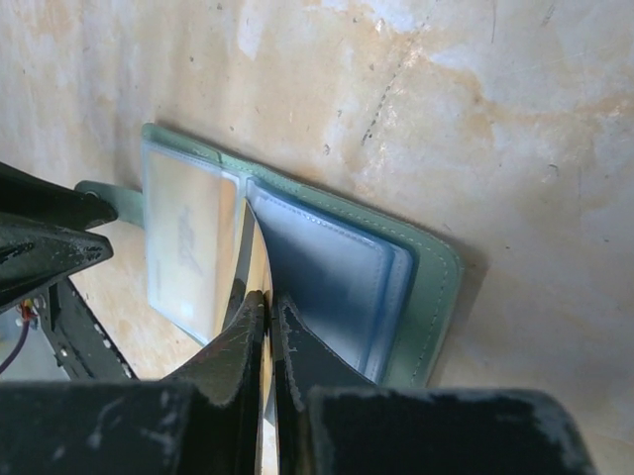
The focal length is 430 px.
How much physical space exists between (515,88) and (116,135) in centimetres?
20.7

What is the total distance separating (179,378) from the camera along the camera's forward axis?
7.4 centimetres

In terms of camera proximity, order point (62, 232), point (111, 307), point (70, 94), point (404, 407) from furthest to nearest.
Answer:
point (111, 307) > point (70, 94) > point (62, 232) > point (404, 407)

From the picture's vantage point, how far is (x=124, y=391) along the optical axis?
0.032 meters

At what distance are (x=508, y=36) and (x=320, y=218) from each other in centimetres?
6.8

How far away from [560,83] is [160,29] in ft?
0.520

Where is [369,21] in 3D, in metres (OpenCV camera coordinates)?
(0.014, -0.059, 0.117)

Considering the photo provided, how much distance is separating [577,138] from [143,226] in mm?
200

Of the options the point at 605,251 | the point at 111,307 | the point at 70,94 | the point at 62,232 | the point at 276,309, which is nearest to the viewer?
the point at 605,251

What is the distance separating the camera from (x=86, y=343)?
13.81 inches

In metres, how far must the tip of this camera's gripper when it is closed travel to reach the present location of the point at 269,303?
0.017

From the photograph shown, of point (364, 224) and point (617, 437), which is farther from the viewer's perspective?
point (364, 224)

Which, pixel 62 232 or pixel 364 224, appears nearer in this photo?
pixel 364 224

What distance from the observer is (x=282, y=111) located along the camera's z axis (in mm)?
145

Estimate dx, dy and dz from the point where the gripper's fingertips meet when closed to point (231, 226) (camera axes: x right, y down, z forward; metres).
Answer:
(-0.018, -0.026, 0.022)

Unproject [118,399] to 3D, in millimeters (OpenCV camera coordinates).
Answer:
(-15, 12, 31)

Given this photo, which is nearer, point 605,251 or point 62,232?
point 605,251

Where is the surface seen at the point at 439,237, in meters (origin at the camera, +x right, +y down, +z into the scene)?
(0.033, 0.000, 0.119)

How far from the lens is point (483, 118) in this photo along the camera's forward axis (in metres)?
0.104

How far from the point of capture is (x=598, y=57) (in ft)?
0.288

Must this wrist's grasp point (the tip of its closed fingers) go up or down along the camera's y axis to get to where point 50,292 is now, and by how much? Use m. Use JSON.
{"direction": "down", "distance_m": 0.030}

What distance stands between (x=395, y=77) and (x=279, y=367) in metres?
0.081

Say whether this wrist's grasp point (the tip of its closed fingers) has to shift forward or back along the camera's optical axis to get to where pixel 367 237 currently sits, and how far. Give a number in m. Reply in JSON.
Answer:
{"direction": "back", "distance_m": 0.022}

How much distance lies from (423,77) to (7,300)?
0.698 ft

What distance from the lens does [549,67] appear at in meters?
0.093

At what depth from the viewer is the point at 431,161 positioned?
115 mm

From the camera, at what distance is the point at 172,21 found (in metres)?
0.174
